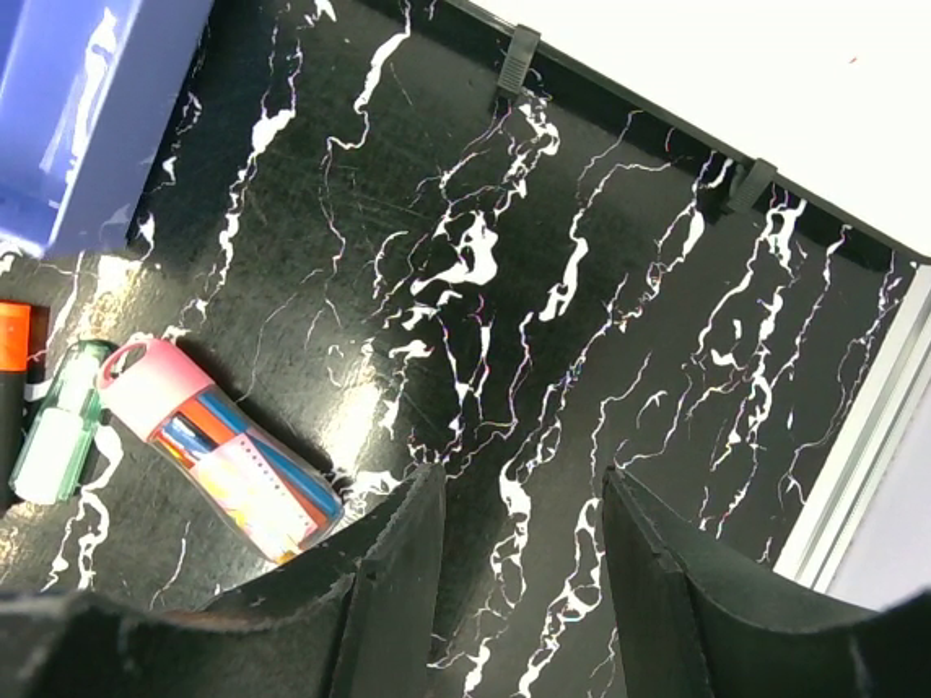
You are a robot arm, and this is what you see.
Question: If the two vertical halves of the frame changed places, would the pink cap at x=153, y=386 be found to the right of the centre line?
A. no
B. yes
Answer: B

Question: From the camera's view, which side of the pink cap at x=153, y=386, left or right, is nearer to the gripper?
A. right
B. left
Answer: A

